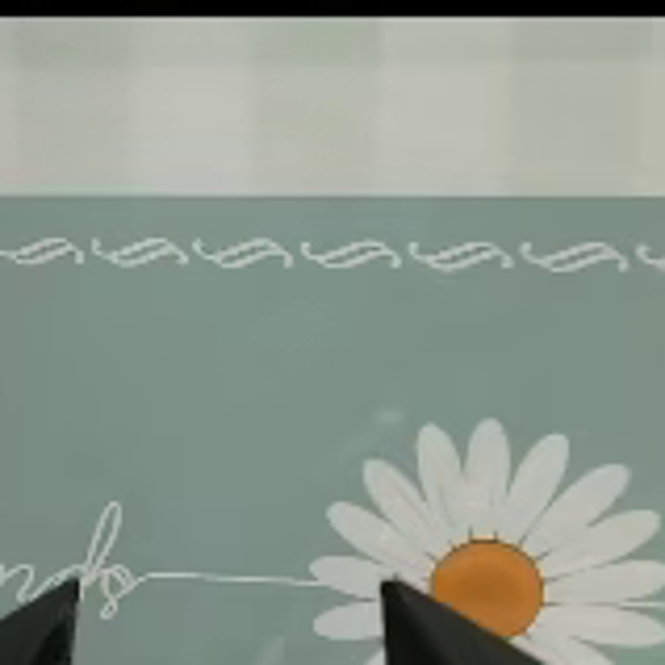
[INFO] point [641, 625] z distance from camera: 0.33 m
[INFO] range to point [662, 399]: 0.33 m
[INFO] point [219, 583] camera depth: 0.34 m
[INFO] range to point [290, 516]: 0.34 m
